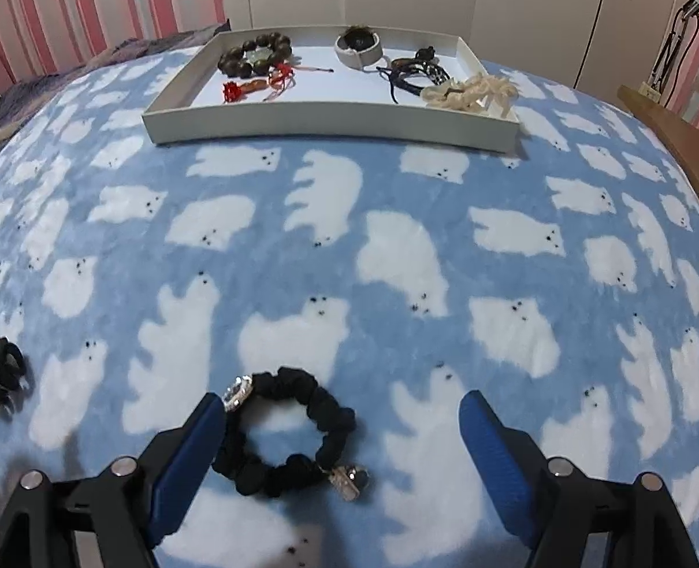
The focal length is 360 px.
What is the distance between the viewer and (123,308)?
0.617ft

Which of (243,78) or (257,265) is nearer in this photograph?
(257,265)

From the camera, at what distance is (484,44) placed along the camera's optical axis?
89.6 cm

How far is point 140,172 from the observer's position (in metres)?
0.258

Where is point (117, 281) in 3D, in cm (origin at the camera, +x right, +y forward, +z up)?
(-15.2, 19.8, 0.3)

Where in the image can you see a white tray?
(333, 120)

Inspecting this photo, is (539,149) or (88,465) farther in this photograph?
(539,149)

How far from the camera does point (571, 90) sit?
39.0 cm

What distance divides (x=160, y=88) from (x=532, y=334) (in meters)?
0.467

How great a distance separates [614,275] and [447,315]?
0.148 metres

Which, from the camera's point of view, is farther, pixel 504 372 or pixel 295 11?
pixel 295 11

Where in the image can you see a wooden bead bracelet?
(256, 53)

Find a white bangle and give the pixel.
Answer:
[356,48]

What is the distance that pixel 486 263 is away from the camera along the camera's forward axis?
214 millimetres

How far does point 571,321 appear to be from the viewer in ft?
0.631

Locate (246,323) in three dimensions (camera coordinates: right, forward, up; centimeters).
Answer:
(-5.5, 18.6, -2.1)

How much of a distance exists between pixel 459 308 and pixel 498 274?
0.040 metres

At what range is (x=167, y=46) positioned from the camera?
41.70 inches

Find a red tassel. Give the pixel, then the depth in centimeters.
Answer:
(257, 86), 32.2 centimeters

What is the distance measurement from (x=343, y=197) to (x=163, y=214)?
0.131m

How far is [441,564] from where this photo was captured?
121mm
